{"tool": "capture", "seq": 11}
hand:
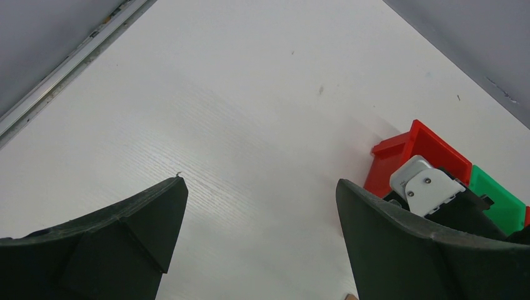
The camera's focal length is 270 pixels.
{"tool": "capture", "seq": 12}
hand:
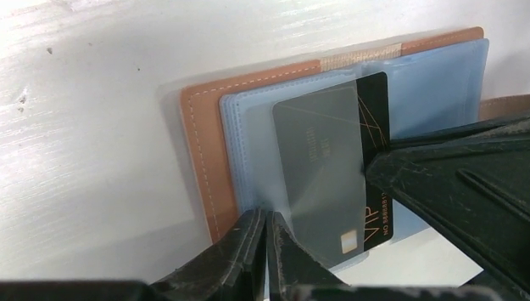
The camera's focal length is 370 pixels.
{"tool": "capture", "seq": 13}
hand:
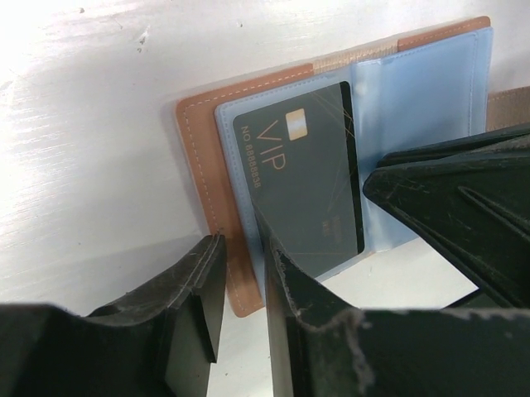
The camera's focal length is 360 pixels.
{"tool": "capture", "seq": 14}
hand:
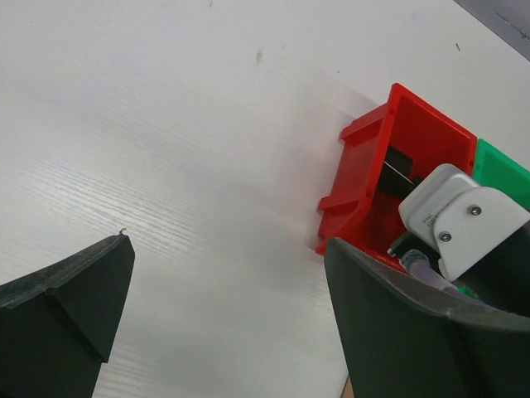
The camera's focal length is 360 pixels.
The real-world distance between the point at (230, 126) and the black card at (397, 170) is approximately 210mm.
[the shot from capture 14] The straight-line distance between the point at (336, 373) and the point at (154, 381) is 184mm.
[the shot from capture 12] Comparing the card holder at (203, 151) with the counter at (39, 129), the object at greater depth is the card holder.
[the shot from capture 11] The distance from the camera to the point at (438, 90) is 526mm.
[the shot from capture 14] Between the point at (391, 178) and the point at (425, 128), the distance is 67mm.
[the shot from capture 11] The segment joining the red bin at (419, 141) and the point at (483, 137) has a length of 264mm.
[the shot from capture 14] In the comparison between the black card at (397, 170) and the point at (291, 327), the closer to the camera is the point at (291, 327).
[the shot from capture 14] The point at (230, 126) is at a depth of 364mm.
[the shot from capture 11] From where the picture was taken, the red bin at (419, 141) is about 394mm away.
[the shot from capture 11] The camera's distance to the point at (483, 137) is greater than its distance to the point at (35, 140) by 262mm.
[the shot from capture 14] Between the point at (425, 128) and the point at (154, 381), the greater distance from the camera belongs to the point at (425, 128).
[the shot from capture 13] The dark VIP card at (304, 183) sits 156mm from the camera.
